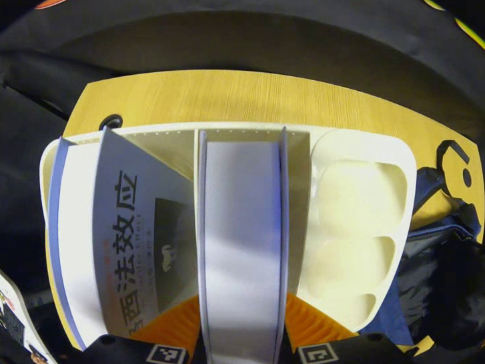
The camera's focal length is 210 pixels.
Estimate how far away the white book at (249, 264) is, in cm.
9.5
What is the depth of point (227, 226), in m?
0.091
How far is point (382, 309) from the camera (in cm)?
28.0
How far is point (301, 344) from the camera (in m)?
0.074
